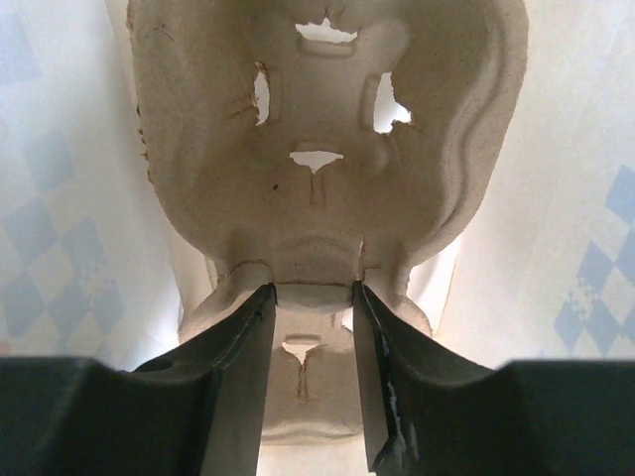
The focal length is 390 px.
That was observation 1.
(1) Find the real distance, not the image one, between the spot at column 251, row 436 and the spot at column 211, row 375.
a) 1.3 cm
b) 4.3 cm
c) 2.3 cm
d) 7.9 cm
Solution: b
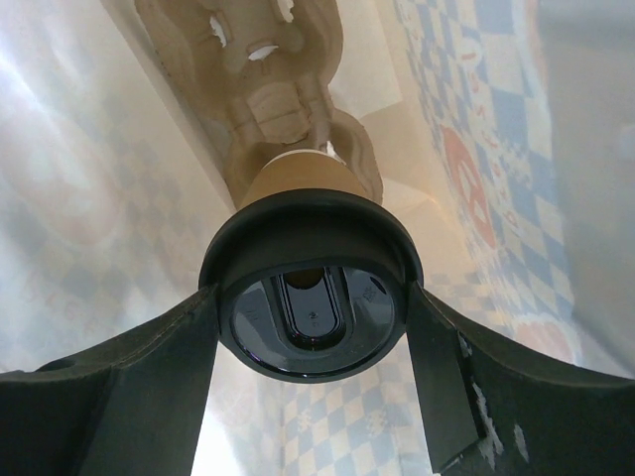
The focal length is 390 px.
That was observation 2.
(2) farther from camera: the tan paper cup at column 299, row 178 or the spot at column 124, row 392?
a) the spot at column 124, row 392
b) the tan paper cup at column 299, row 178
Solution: b
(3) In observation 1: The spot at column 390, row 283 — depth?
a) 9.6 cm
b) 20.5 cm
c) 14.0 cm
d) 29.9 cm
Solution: c
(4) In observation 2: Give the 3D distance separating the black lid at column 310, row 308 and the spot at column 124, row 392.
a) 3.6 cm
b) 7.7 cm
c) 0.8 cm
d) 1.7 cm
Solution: b
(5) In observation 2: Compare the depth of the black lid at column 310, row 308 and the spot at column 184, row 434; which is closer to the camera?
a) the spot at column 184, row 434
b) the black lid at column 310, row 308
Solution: a
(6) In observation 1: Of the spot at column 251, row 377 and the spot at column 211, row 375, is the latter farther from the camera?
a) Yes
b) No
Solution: b
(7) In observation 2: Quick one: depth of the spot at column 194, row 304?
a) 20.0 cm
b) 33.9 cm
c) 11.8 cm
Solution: c
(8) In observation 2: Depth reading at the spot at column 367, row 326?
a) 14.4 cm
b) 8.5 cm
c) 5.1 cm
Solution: a
